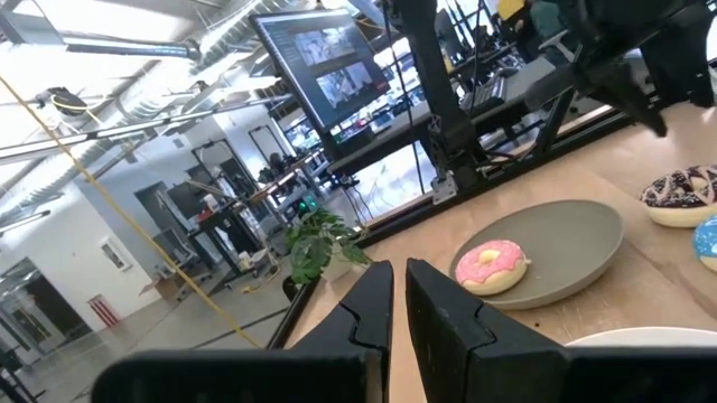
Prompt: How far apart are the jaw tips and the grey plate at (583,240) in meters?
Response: about 0.378 m

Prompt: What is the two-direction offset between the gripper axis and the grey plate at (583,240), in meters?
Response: right by 0.236 m, down by 0.119 m

